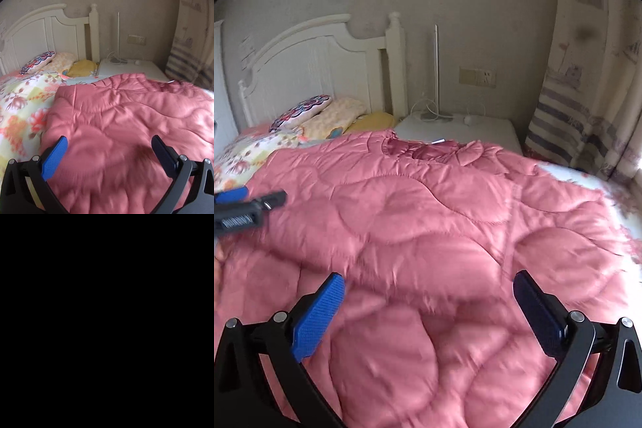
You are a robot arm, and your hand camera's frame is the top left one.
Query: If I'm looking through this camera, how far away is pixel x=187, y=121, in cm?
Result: ~12.8 centimetres
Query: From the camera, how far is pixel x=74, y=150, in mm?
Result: ~113 millimetres
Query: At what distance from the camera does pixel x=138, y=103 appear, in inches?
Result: ~6.2 inches
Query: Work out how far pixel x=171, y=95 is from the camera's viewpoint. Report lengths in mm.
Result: ~164 millimetres
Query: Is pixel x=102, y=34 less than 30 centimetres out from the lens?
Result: nope
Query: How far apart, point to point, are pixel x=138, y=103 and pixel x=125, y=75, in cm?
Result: ~13.7 centimetres
